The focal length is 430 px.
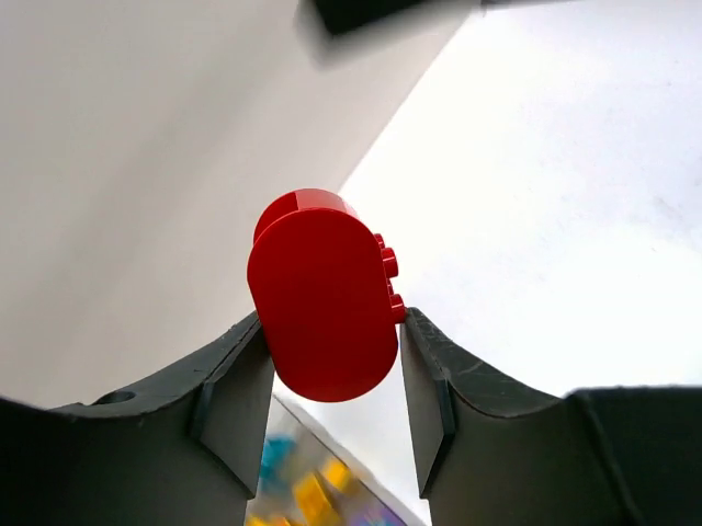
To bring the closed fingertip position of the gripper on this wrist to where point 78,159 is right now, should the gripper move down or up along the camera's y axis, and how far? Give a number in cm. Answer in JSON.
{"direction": "up", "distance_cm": 13.8}

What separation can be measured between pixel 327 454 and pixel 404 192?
384 millimetres

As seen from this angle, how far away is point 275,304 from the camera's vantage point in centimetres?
12.6

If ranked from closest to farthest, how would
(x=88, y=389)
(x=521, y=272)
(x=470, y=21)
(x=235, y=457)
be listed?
(x=235, y=457), (x=521, y=272), (x=88, y=389), (x=470, y=21)

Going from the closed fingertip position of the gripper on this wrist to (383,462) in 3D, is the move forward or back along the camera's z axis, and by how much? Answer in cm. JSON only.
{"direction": "forward", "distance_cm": 31.4}

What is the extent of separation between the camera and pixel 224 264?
0.630 m

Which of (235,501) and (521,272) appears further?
(521,272)

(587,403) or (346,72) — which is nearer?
(587,403)

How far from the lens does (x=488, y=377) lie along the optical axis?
8.3 cm

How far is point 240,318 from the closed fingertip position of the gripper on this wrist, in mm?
559

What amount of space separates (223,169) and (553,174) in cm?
43.4

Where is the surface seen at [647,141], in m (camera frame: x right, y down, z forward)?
(0.345, -0.149, 0.498)

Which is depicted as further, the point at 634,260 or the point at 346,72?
the point at 346,72

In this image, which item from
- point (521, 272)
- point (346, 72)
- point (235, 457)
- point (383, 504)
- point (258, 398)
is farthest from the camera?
point (346, 72)

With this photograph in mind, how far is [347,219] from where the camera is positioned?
4.64 inches

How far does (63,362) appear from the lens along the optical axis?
52.7 cm

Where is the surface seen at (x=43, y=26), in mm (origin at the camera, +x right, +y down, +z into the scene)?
(-307, -240, 420)

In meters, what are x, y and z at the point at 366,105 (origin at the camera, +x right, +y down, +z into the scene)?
(0.021, -0.272, 0.712)

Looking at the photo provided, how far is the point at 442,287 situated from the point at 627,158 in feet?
0.868

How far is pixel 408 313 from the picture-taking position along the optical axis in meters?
0.132

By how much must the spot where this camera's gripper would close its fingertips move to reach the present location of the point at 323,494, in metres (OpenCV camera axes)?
(-0.027, 0.219, 0.296)

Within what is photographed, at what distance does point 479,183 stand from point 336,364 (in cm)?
51.2

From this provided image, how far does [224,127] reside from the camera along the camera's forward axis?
1.858ft

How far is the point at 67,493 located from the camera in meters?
0.047

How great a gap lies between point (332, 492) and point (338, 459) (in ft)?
0.110

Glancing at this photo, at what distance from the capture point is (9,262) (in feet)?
1.510

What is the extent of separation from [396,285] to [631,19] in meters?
0.507
